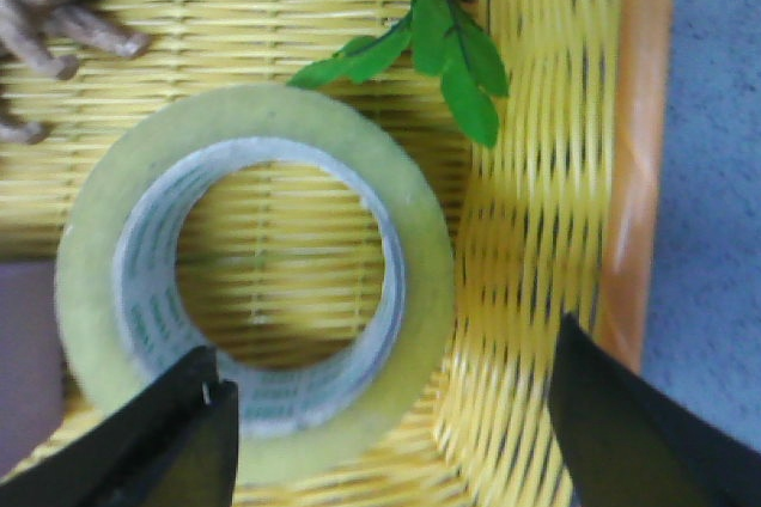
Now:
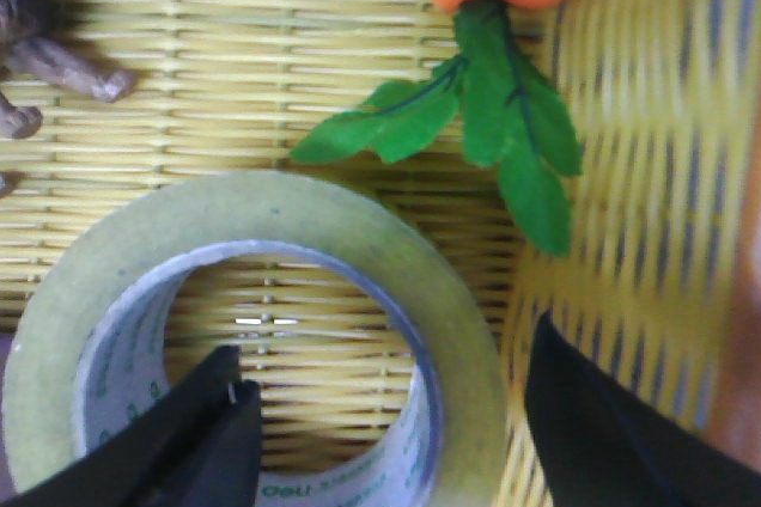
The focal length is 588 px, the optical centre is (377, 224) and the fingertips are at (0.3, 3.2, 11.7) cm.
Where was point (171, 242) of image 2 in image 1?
[191, 140]
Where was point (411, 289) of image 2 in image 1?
[377, 172]
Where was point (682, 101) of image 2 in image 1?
[573, 26]
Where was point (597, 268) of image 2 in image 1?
[524, 172]
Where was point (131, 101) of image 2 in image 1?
[145, 59]
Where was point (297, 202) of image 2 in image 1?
[288, 107]
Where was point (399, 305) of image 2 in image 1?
[369, 185]
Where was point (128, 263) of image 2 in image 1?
[158, 158]
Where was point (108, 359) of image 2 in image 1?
[138, 246]
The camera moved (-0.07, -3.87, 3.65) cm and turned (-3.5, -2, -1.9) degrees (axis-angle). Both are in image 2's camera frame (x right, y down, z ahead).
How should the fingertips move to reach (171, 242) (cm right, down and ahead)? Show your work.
In image 1: (191, 140)
Lens distortion: small
Corrected for the turn = (191, 140) rotated by (3.5, 2, 1.9) degrees = (215, 98)
Parallax in y = 98 - 242 = -144 px
Pixels from centre = 98 - 224 = -126 px
Depth = (focal length * move down - pixels from centre * move ahead) / parallax = (588 * (-3.87) - (-126) * 3.65) / (-144) = (-2275.56 - (-459.9)) / (-144) = -1815.66 / (-144) = 12.6 cm
Right of the camera = (x - centre x) * depth / focal length = (171 - 377) * 12.6 / 588 = -4.4 cm
Down from the camera = (y - centre y) * depth / focal length = (242 - 224) * 12.6 / 588 = 0.4 cm
From the fingertips = (right, down, depth) - fingertips = (-4.4, 0.4, 12.6) - (0.3, 3.2, 11.7) = (-4.7, -2.8, 0.9) cm
Is that point where the fingertips would close? no
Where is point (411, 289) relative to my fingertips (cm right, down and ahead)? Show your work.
In image 1: (377, 172)
Lens distortion: small
Corrected for the turn = (377, 172) rotated by (3.5, 2, 1.9) degrees = (400, 136)
Parallax in y = 136 - 289 = -153 px
Pixels from centre = 136 - 224 = -88 px
Depth = (focal length * move down - pixels from centre * move ahead) / parallax = (588 * (-3.87) - (-88) * 3.65) / (-153) = (-2275.56 - (-321.2)) / (-153) = -1954.36 / (-153) = 12.8 cm
Right of the camera = (x - centre x) * depth / focal length = (411 - 377) * 12.8 / 588 = 0.7 cm
Down from the camera = (y - centre y) * depth / focal length = (289 - 224) * 12.8 / 588 = 1.4 cm
From the fingertips = (right, down, depth) - fingertips = (0.7, 1.4, 12.8) - (0.3, 3.2, 11.7) = (0.4, -1.8, 1.1) cm
Is that point where the fingertips would close? no
